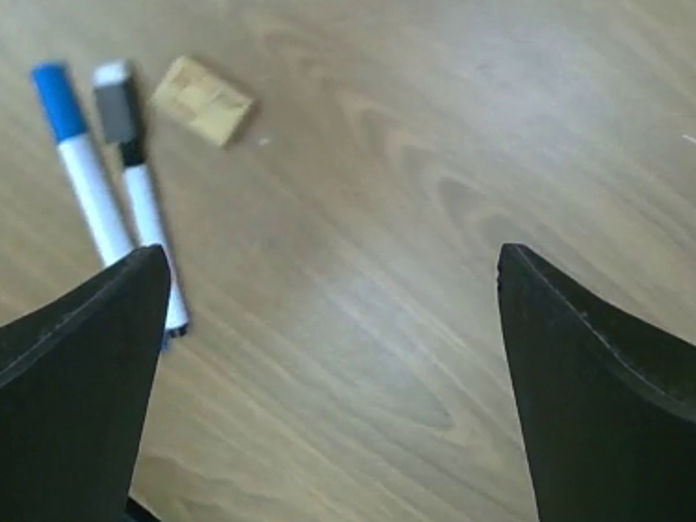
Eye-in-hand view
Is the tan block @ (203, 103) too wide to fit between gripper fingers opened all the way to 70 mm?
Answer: no
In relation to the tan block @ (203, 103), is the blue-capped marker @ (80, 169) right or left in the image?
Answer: left
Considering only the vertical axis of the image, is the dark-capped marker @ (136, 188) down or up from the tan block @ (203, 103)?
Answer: down
